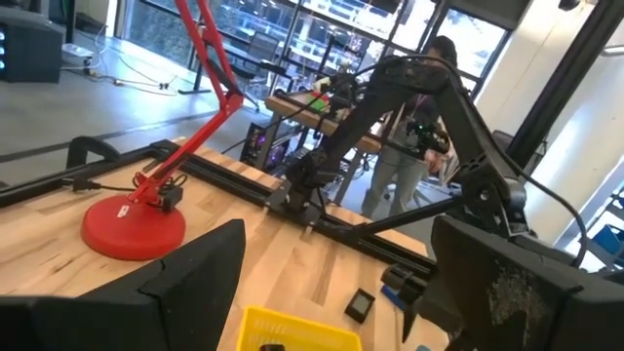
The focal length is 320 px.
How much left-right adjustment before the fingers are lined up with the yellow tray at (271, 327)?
Left 65mm
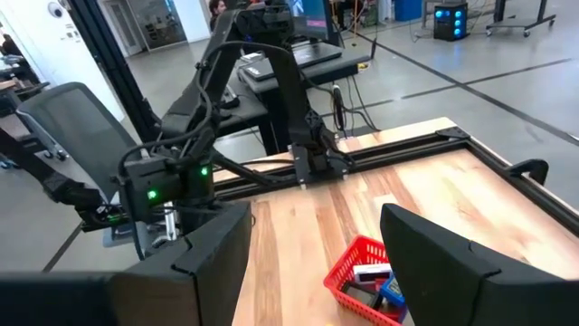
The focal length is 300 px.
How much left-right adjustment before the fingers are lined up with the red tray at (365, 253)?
Right 117mm
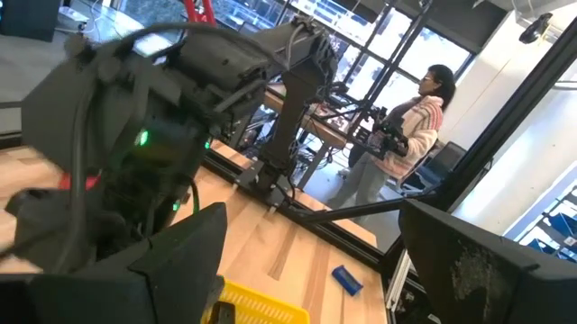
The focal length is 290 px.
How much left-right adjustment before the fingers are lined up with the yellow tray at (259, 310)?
Left 55mm
